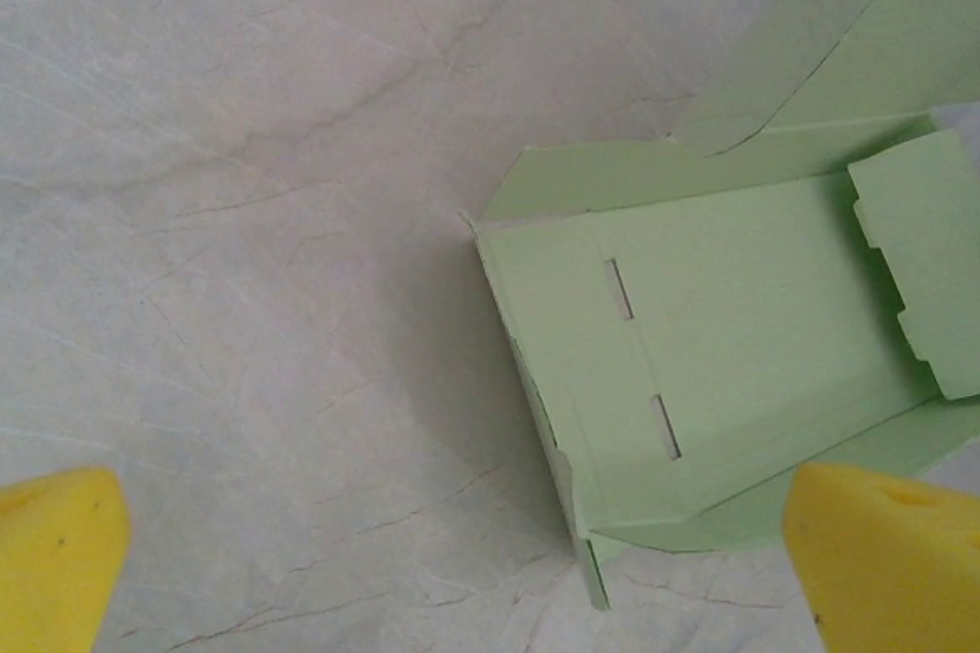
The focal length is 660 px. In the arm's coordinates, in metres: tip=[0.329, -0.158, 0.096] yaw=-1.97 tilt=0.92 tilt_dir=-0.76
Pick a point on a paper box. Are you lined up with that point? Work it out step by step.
Paper box: pixel (754, 296)
Where the gripper would land, going straight down: (318, 508)
Offset right in the image ≈ 0.154 m
Offset up in the image ≈ 0.072 m
Image right, in the arm's axes = (cos(yaw), sin(yaw)) = (cos(-1.97), sin(-1.97)) = (-0.389, -0.921)
Image up, in the arm's axes = (-sin(yaw), cos(yaw)) = (0.921, -0.389)
Move = offset right × image right + offset up × image up = 0.154 × (-0.389, -0.921) + 0.072 × (0.921, -0.389) = (0.006, -0.170) m
New position = tip + move = (0.329, -0.158) + (0.006, -0.170) = (0.335, -0.328) m
Distance to move = √(0.006² + (-0.170)²) = 0.170 m
Lined up (within 0.02 m)? 0.170 ≥ 0.02, so no
